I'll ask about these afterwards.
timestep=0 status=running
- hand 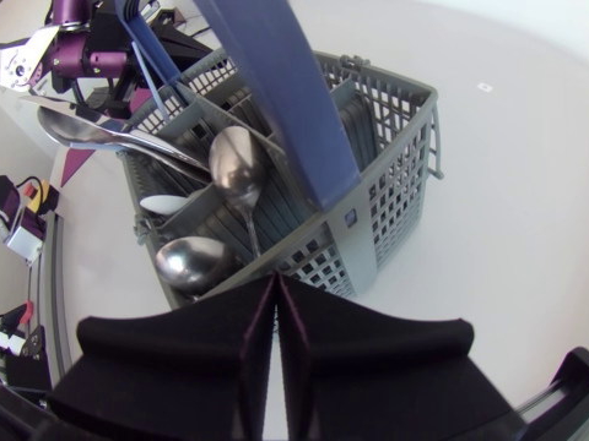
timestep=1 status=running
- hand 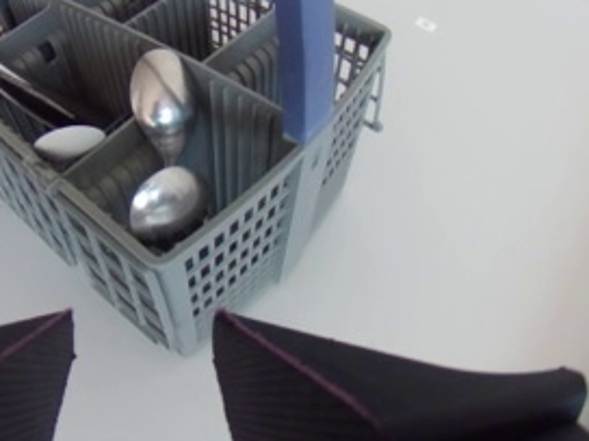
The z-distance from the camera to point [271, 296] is 27 centimetres.
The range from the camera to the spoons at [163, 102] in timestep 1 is 18 centimetres.
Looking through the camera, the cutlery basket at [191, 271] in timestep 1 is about 16 centimetres away.
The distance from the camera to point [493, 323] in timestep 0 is 15 centimetres.
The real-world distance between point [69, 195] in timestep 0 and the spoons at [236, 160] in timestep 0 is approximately 59 centimetres.
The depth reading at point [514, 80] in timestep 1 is 38 centimetres.
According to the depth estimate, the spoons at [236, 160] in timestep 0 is 12 centimetres from the camera.
